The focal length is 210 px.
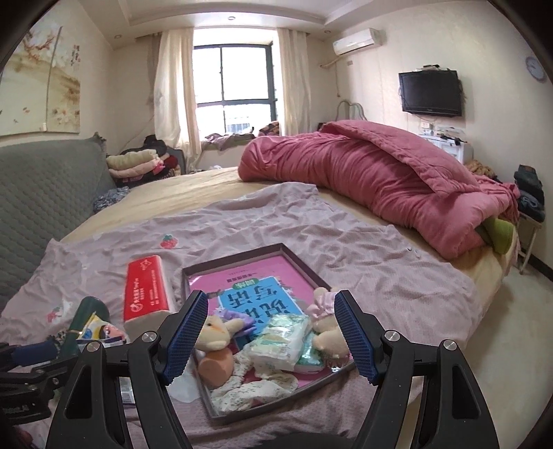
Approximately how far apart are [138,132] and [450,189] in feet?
10.233

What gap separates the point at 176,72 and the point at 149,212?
7.889 ft

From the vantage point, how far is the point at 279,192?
0.800m

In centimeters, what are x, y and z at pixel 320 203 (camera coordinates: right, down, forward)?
(17.7, -12.2, 77.0)

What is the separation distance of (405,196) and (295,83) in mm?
3069

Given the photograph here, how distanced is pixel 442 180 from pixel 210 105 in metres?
3.633

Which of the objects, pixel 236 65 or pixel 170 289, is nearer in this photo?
pixel 170 289

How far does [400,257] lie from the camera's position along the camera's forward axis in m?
0.418

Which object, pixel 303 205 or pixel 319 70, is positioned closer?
pixel 303 205

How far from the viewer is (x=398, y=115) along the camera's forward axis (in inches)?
77.41

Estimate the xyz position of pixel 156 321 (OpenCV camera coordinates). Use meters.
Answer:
(-0.147, 0.107, 0.224)

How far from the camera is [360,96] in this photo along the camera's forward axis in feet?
8.010

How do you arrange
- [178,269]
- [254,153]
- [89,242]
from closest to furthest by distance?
[178,269], [89,242], [254,153]

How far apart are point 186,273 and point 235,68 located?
3.923m

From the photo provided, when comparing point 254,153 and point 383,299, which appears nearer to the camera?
point 383,299

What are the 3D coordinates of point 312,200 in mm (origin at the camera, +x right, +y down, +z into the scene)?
(151, -137, 805)

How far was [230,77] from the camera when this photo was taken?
2907 mm

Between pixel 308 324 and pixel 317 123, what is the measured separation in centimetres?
352.2

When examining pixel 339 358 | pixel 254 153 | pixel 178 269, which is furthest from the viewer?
pixel 254 153

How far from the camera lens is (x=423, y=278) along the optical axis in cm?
34.1

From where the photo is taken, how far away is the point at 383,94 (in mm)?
2039

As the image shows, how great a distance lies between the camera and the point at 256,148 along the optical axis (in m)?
1.147

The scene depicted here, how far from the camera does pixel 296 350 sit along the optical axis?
208mm
